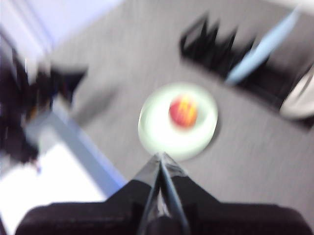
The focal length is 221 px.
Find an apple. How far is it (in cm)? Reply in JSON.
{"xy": [184, 110], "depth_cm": 51.8}
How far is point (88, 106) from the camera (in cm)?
66.5
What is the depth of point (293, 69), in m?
0.620
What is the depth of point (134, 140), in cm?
57.6
